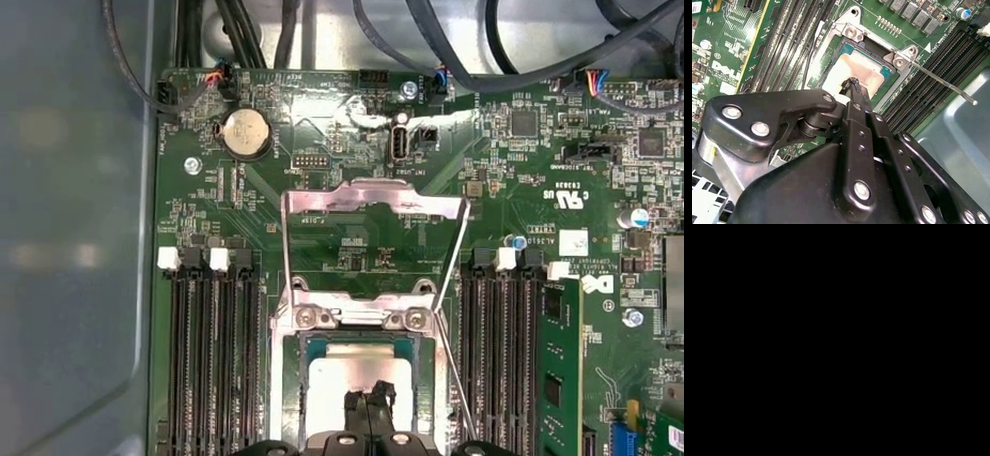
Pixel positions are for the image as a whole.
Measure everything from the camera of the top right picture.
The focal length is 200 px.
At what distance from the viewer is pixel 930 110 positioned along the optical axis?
18.9 centimetres

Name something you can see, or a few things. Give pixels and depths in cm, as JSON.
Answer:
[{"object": "thin lever", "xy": [943, 83], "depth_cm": 17.0}, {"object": "cpu", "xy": [864, 65], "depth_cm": 16.2}]

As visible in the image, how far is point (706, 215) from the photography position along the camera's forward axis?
0.724 feet

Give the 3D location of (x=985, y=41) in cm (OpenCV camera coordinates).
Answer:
(10.7, -5.2, 14.5)

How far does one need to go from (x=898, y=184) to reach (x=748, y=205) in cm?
5.5

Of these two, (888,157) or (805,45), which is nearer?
(888,157)

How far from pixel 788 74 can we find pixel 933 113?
14.0 cm

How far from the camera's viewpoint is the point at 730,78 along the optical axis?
0.178m

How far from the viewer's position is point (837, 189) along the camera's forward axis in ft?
0.215

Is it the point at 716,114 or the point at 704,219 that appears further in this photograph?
the point at 704,219

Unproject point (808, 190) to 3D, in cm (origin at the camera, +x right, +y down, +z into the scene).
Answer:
(-1.0, 2.5, 6.3)

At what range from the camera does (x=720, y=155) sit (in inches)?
2.68

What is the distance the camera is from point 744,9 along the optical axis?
5.81 inches

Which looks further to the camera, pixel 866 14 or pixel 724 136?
pixel 866 14

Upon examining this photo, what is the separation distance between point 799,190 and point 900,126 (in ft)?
0.517

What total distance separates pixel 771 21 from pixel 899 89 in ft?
0.392

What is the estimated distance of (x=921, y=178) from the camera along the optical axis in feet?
0.361

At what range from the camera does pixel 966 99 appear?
171 millimetres
